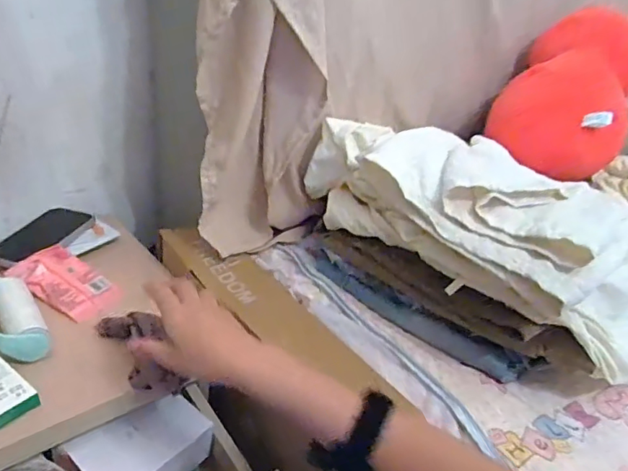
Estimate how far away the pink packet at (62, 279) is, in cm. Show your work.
Edge pixels: (29, 257), (105, 314)
True size ~ 11.9 cm
Apparent size = sqrt((105 - 29)**2 + (314 - 257)**2) = 95 px
Focal length ~ 530 px
Distance from the camera = focal length * true size / apparent size = 530 * 11.9 / 95 = 66.4 cm
